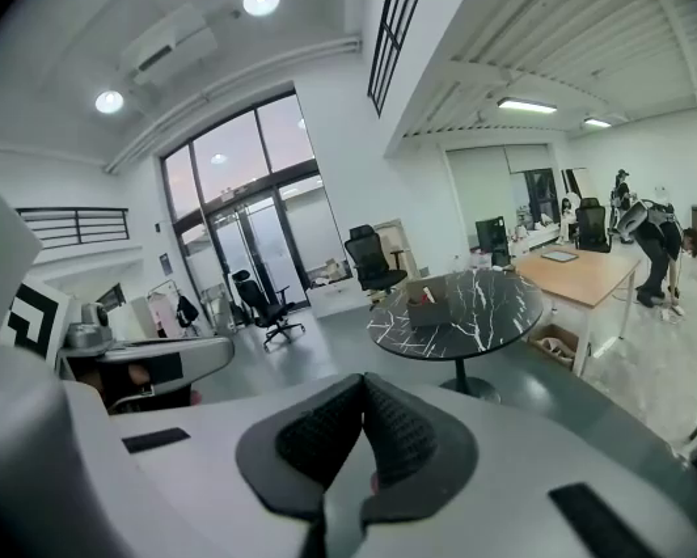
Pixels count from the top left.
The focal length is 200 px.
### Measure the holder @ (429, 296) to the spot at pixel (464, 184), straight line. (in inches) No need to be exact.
About 165 inches, straight-line.

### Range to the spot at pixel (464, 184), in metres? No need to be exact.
Roughly 3.60 metres from the viewpoint.

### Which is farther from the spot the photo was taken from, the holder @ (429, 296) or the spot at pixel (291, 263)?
It's the spot at pixel (291, 263).

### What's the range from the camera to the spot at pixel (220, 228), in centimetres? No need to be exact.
The camera is 387 centimetres from the spot at pixel (220, 228).

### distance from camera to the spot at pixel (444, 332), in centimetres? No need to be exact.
Somewhere near 65 centimetres.

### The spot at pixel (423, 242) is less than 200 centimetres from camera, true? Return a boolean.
false

